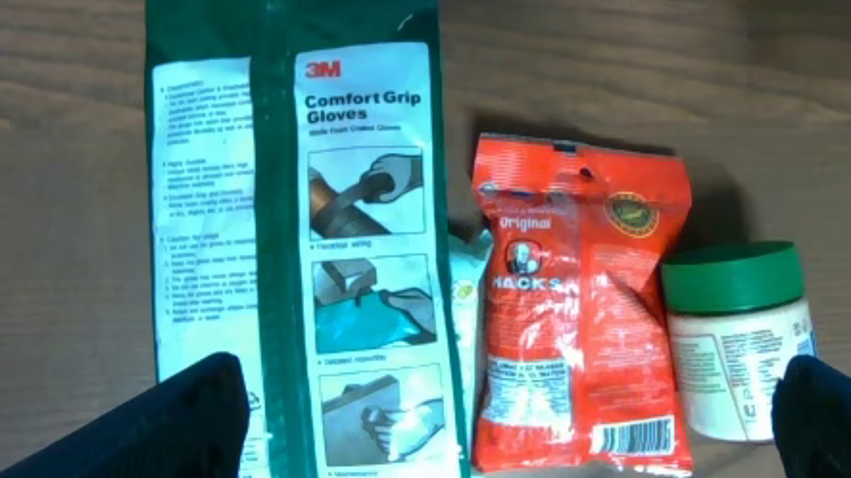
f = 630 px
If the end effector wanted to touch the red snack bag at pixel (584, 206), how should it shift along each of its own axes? Right: 1.5 in, down: 3.0 in, forward: 7.6 in
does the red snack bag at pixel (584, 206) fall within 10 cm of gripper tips No
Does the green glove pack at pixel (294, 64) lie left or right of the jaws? Left
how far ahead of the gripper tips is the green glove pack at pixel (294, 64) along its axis 7.9 in
